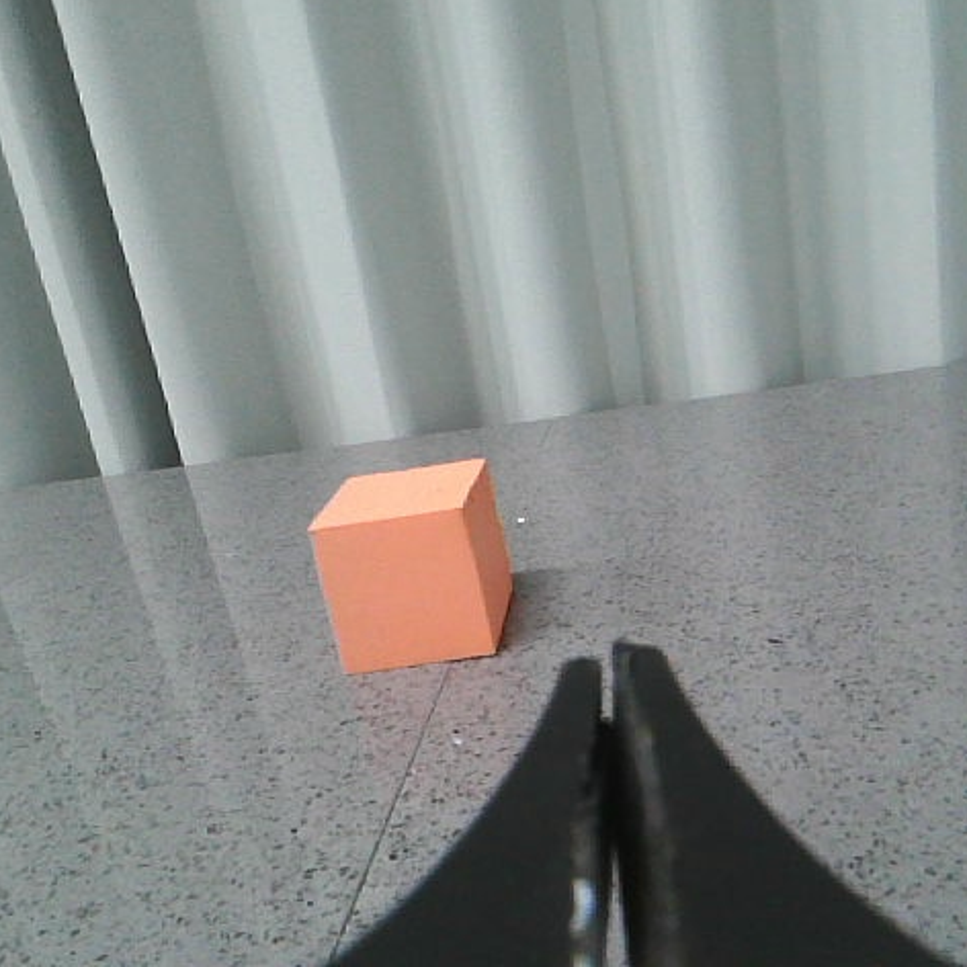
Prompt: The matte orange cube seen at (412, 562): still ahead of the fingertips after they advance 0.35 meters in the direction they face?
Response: no

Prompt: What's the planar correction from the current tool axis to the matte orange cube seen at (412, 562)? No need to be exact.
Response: left: 0.07 meters and down: 0.10 meters

